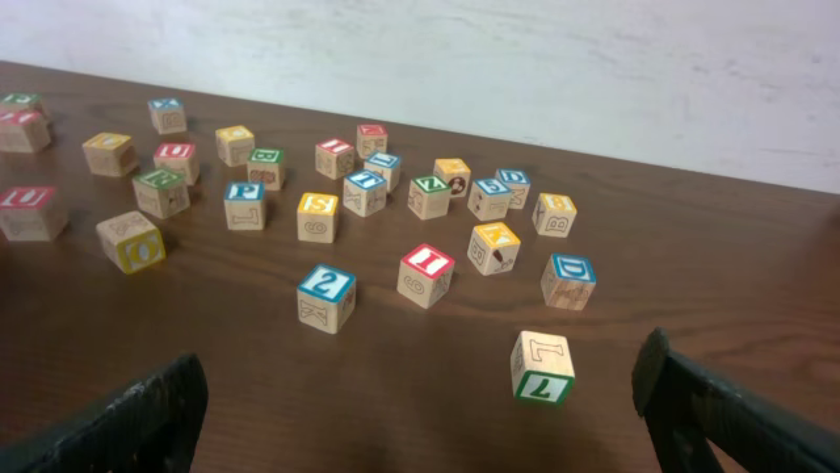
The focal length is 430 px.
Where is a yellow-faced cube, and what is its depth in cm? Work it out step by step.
Pixel: (319, 204)
Edges: (317, 193), (317, 242)
Apparent span = 242 - 193 = 49 px
True span ~ 4.1 cm
Depth = focal length * true span / apparent span = 430 * 4.1 / 49 = 36.0 cm
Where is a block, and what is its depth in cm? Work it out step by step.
Pixel: (328, 287)
Edges: (314, 326), (337, 270)
Apparent span = sqrt((337 - 314)**2 + (326 - 270)**2) = 61 px
True span ~ 4.0 cm
Depth = focal length * true span / apparent span = 430 * 4.0 / 61 = 28.2 cm
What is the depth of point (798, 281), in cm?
40.6
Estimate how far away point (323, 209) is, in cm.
35.0
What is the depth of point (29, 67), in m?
0.60
